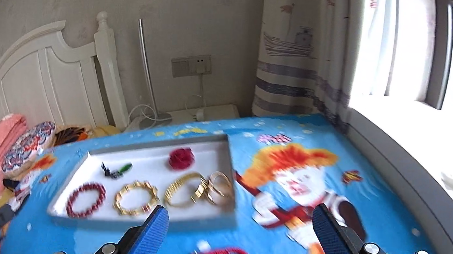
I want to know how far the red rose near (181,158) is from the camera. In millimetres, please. Maybe 308 millimetres.
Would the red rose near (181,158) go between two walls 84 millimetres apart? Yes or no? yes
